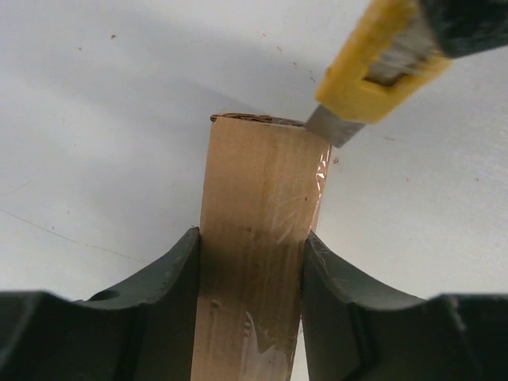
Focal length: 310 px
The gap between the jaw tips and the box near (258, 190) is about 3 centimeters.
